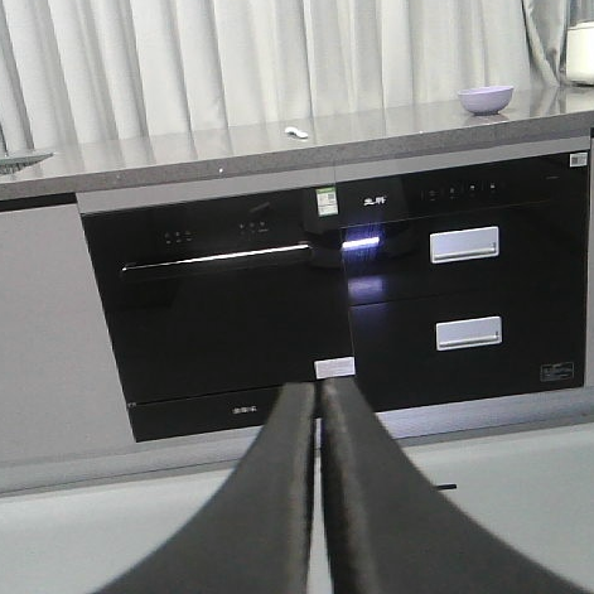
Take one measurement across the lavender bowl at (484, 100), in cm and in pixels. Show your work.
True span ≈ 11.7 cm
Opposite edges: (460, 100), (511, 100)
Span in the image = 511 - 460 = 51 px
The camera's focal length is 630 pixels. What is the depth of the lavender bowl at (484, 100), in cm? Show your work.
Depth = focal length * true span / span in the image = 630 * 11.7 / 51 = 144.5 cm
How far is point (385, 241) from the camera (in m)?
1.492
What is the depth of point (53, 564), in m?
1.404
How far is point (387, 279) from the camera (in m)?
1.525
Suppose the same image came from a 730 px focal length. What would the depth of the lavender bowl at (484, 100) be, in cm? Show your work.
Depth = focal length * true span / span in the image = 730 * 11.7 / 51 = 167.5 cm
